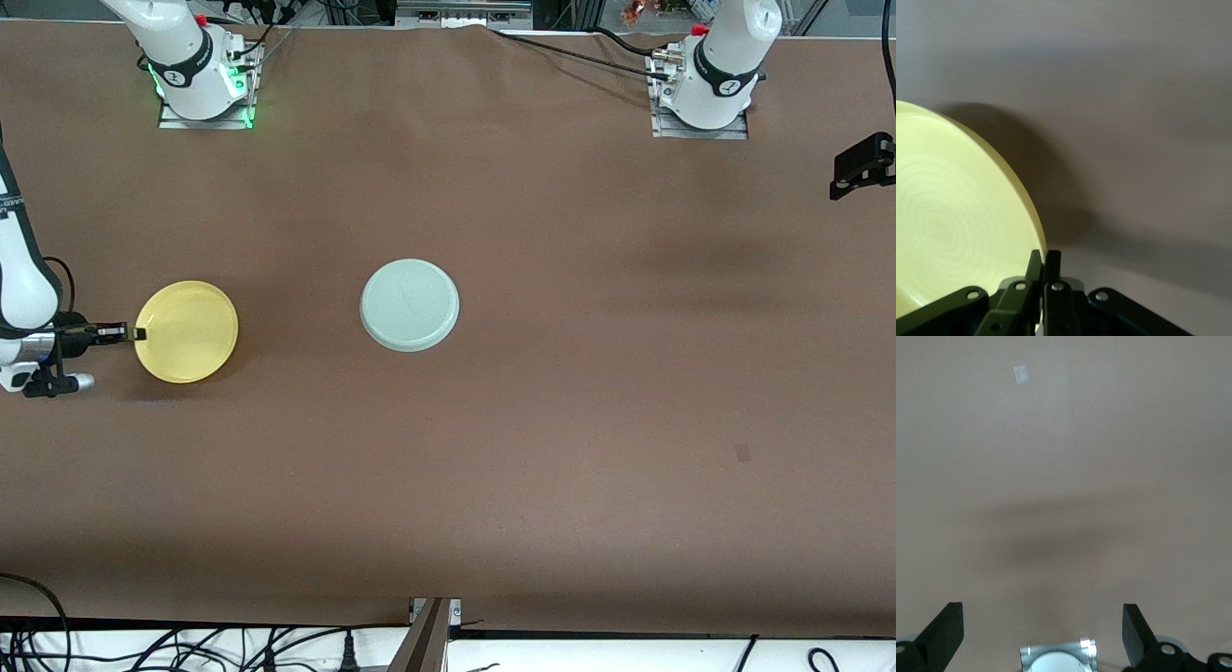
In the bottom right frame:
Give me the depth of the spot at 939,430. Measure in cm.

54.6

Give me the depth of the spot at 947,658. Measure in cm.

13.0

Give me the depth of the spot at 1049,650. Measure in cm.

70.6

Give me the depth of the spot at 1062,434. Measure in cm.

56.0

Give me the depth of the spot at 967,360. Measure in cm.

51.4

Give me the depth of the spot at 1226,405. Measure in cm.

56.1

